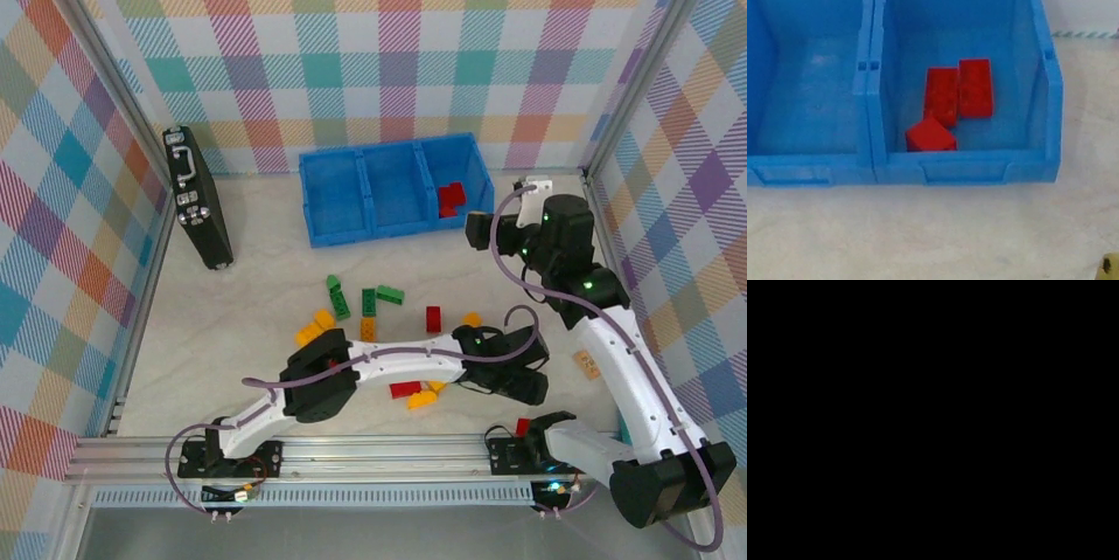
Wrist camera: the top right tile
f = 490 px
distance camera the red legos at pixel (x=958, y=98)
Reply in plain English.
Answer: The camera is separated from the red legos at pixel (x=958, y=98) by 50 cm.
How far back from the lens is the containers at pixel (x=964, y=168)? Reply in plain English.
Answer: The containers at pixel (x=964, y=168) lies at roughly 42 cm from the camera.
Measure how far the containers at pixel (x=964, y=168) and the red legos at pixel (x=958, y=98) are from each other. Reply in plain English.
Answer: distance from the containers at pixel (x=964, y=168) to the red legos at pixel (x=958, y=98) is roughly 10 cm
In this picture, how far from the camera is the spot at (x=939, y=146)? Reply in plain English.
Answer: The distance between the lens and the spot at (x=939, y=146) is 45 cm.
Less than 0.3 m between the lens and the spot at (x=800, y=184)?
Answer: No
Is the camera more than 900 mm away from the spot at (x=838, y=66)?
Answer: No
